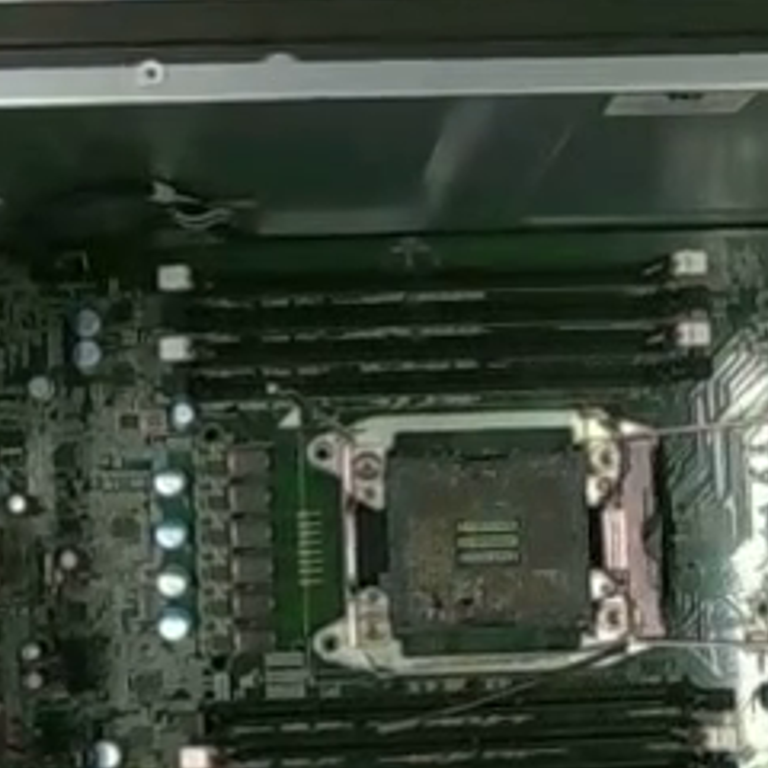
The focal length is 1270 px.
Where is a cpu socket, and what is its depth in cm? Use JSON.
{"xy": [497, 526], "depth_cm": 37.2}
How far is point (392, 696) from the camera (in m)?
0.37
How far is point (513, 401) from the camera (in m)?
0.38
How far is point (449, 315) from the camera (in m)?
0.38
